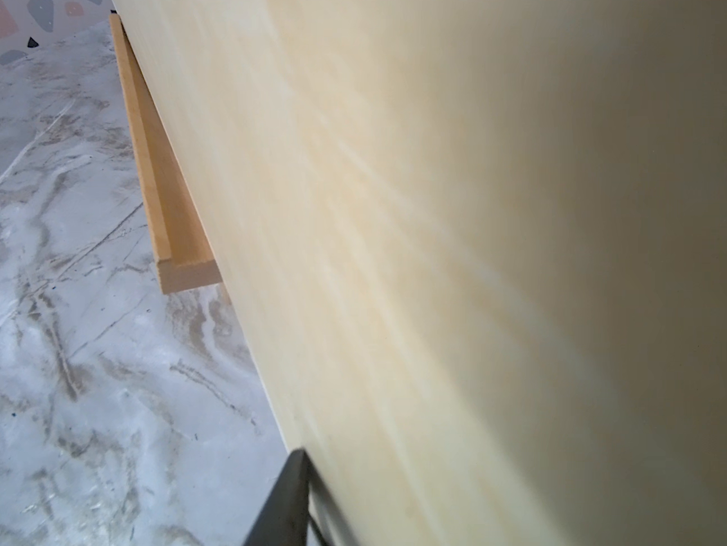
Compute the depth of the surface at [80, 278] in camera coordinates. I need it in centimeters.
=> 22.5
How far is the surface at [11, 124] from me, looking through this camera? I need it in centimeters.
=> 33.5
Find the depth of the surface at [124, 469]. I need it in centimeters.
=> 16.5
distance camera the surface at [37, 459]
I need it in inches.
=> 6.8
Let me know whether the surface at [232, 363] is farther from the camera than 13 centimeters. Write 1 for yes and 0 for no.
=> 1
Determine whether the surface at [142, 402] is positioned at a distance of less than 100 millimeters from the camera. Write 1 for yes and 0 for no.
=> 0
